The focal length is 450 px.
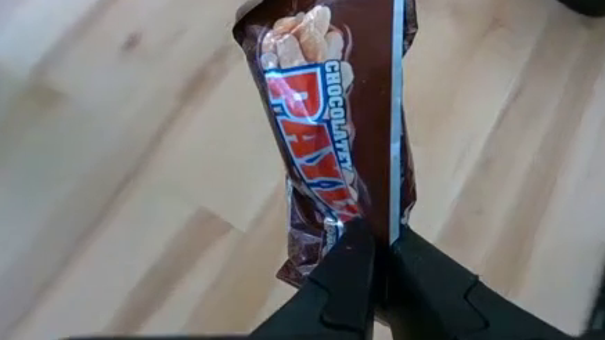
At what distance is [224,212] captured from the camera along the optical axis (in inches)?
14.04

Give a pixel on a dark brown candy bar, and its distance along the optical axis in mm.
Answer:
(342,131), 96 mm

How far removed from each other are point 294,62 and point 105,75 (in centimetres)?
33.3

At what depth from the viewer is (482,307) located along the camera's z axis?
64 mm

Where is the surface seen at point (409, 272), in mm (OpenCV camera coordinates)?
(19, 18, 78)

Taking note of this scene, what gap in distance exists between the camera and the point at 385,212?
0.10 meters

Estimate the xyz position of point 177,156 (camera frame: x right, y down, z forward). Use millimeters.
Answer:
(-98, -11, 366)

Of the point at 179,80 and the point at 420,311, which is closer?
the point at 420,311

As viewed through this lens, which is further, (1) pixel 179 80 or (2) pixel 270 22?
(1) pixel 179 80

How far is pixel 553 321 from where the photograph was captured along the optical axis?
346 millimetres

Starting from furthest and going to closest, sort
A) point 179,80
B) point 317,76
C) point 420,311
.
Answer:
point 179,80 > point 317,76 > point 420,311

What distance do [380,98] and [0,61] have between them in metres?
0.39

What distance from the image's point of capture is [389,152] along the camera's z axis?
3.75 inches

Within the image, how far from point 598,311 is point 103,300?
38.7 centimetres

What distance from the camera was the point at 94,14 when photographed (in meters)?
0.40

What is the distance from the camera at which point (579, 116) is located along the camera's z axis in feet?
1.30

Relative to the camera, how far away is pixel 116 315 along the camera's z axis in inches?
13.13

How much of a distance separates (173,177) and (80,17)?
16.5 cm
